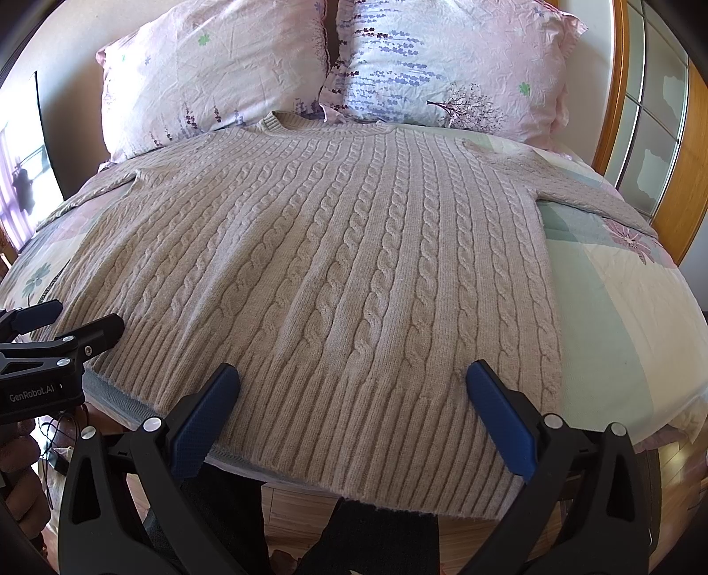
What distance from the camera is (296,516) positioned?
55.4 centimetres

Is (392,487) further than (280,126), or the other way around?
(280,126)

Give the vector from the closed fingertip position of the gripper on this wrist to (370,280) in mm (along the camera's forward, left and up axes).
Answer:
(11, -6, 41)

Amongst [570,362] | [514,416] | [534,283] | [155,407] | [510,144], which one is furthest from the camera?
[510,144]

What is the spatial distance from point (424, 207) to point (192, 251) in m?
0.164

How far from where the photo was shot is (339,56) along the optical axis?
350mm

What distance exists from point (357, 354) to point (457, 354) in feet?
0.141

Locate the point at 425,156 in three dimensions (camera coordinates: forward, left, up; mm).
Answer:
(269, -76, 145)

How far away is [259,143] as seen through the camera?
315 mm

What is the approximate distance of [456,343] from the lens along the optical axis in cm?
11.4

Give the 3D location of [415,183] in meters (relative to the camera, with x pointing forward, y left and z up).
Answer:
(0.216, -0.050, 0.089)

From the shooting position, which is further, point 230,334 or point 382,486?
point 230,334

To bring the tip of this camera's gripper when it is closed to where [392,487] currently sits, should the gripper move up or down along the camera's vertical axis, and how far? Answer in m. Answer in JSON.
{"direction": "down", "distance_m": 0.033}

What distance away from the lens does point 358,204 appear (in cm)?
19.0

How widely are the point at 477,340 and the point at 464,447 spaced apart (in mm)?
49

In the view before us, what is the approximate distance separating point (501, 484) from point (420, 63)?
49.4 centimetres

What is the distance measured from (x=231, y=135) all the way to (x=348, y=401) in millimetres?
430

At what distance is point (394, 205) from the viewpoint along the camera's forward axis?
0.627 feet

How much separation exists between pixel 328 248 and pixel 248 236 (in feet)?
0.176

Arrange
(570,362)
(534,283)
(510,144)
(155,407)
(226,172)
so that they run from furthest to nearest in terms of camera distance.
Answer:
(510,144)
(226,172)
(534,283)
(570,362)
(155,407)

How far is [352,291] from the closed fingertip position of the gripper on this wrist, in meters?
0.036

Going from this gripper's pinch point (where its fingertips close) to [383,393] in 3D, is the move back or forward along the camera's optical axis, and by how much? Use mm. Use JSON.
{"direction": "back", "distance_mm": 29}

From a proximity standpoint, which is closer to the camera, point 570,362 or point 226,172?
point 570,362

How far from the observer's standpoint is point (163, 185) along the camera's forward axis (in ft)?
0.779

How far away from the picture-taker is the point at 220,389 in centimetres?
8.6

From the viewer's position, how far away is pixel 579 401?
9.8cm

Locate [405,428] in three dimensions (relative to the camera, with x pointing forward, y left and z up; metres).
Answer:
(0.091, -0.018, -0.051)
